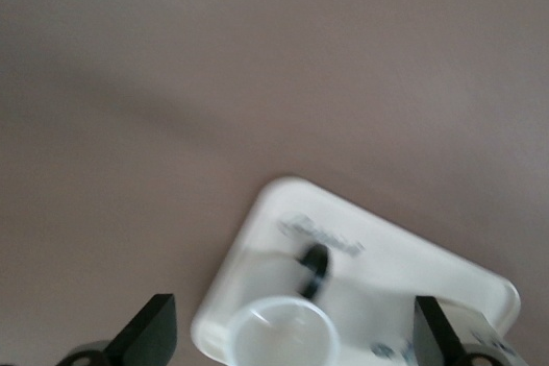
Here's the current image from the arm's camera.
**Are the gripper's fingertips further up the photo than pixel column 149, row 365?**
yes

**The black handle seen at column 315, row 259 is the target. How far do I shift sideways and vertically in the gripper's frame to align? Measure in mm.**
right by 5 mm, down by 53 mm

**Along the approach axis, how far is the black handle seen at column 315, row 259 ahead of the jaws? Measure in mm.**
239 mm

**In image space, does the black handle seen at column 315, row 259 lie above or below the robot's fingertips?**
above

